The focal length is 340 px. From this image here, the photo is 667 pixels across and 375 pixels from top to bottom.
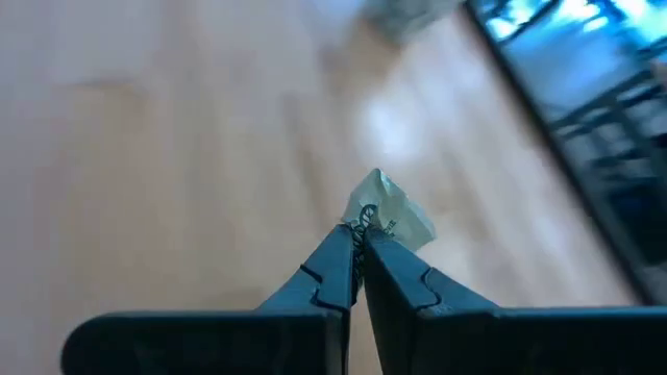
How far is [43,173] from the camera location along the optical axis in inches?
6.07

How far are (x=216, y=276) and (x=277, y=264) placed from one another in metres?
0.035

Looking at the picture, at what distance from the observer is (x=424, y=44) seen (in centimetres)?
42.4

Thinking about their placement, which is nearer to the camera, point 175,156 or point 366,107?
point 175,156

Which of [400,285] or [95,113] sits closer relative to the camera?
[400,285]

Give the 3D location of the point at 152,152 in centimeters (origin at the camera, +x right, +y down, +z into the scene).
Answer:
(-9.8, -1.8, 18.5)

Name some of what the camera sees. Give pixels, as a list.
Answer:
- small pale green-and-white paper sachet [391, 215]

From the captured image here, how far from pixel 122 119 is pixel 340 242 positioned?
0.517 feet

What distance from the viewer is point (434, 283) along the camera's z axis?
0.227 ft

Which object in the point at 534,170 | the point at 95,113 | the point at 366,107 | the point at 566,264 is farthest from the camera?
the point at 534,170

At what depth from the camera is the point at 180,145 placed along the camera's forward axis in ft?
0.641

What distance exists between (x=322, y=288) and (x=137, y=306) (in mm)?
123

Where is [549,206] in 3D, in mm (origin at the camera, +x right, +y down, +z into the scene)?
(254, 24, 392)

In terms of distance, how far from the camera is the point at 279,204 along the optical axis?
0.211 meters

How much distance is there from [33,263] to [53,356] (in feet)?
0.126

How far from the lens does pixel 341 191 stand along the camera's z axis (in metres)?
0.241

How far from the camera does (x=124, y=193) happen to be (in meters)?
0.168

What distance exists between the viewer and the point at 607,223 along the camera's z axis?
0.425 meters
